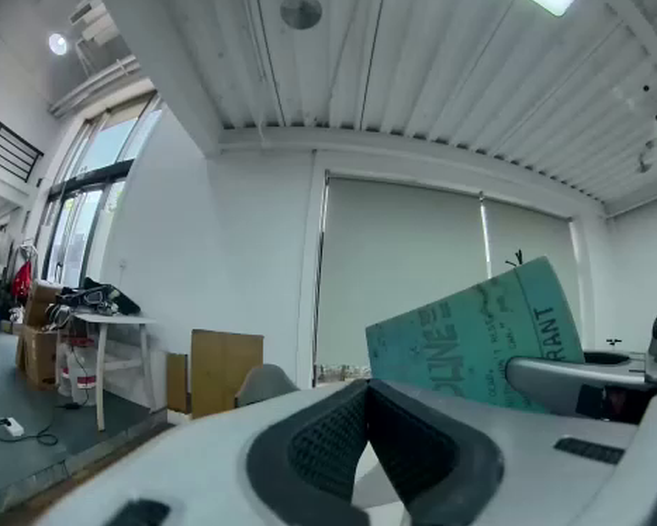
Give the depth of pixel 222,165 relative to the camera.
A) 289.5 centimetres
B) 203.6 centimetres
B) 203.6 centimetres
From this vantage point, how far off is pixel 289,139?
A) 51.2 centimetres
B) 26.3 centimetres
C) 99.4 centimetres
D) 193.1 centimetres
D) 193.1 centimetres
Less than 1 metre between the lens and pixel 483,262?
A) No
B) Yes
A) No
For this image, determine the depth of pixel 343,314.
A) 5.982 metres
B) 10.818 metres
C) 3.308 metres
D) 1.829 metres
D) 1.829 metres
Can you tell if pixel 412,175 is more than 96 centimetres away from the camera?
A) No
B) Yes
B) Yes
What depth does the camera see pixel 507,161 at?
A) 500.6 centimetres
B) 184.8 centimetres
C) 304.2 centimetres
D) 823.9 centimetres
B) 184.8 centimetres
